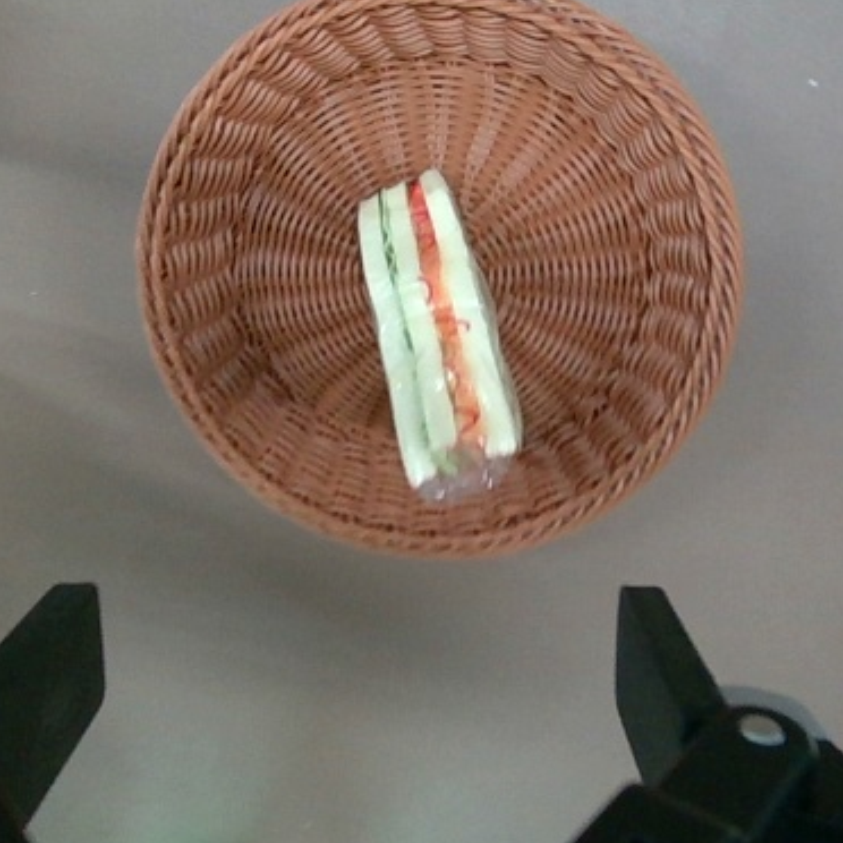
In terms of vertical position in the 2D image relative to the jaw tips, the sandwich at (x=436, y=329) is further up.
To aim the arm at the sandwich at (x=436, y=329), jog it 0.6 in right and 0.3 in up.
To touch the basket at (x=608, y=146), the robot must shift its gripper 4.1 in right, 3.6 in up and 11.9 in forward.
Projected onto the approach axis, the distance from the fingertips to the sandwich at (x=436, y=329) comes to 9.3 in.
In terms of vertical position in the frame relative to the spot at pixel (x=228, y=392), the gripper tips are further down.
